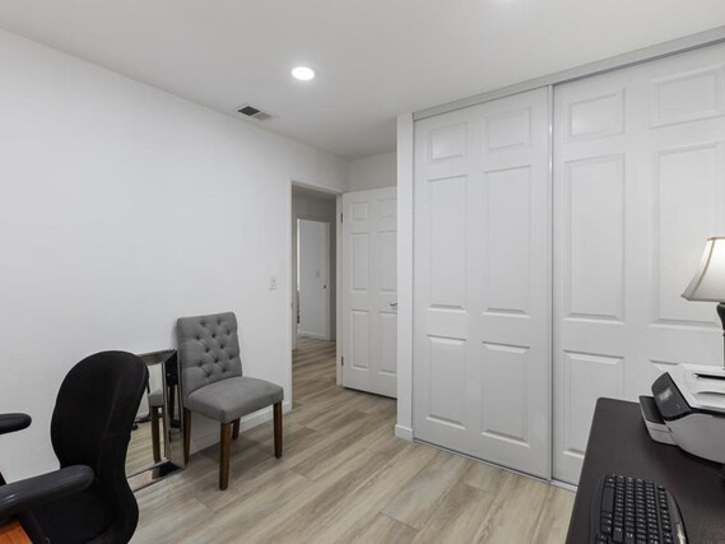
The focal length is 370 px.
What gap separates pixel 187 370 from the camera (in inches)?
97.0

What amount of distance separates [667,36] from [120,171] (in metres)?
3.11

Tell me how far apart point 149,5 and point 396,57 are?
1239mm

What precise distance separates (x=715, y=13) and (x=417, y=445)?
298cm

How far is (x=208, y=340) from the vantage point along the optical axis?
8.56ft

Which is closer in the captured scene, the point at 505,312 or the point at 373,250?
the point at 505,312

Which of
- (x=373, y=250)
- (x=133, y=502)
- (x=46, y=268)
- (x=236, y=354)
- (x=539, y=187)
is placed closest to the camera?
(x=133, y=502)

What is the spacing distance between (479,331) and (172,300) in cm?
211

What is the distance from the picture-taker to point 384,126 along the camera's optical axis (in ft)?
10.2

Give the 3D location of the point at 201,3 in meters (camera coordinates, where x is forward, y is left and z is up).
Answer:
(1.65, 0.72, 1.21)

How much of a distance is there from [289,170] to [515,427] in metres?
2.73

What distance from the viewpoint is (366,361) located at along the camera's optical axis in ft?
12.8

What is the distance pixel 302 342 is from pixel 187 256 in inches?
156

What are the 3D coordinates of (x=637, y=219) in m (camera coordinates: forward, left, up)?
(2.06, -1.52, 0.29)

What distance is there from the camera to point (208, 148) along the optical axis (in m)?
2.71

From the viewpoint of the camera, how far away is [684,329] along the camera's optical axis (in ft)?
6.36

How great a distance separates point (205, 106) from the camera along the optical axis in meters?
2.68

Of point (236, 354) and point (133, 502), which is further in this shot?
point (236, 354)

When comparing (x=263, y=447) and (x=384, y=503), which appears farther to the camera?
(x=263, y=447)

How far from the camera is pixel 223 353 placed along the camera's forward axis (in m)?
2.68

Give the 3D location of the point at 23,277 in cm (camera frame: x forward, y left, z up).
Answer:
(185, 173, -3)

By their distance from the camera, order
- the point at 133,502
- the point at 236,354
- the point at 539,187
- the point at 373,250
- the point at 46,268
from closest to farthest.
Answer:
the point at 133,502, the point at 46,268, the point at 539,187, the point at 236,354, the point at 373,250

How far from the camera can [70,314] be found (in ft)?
6.59
